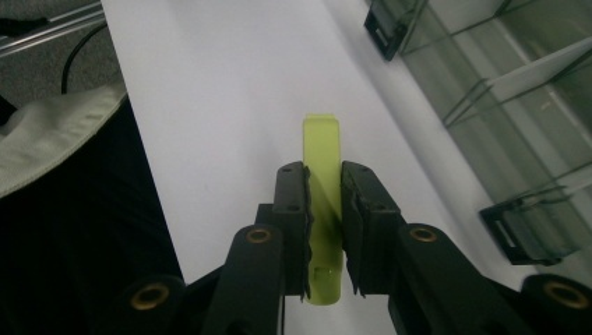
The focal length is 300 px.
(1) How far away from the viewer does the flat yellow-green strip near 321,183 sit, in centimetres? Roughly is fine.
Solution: Depth: 9 centimetres.
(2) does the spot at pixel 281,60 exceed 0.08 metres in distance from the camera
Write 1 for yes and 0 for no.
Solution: 1
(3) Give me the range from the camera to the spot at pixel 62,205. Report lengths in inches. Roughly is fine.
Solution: About 9 inches from the camera.
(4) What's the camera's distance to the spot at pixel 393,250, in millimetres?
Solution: 74 millimetres from the camera.
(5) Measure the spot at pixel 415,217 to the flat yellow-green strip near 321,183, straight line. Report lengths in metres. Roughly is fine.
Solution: Best guess: 0.08 metres.
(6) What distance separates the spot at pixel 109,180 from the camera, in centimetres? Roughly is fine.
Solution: It's roughly 24 centimetres from the lens.
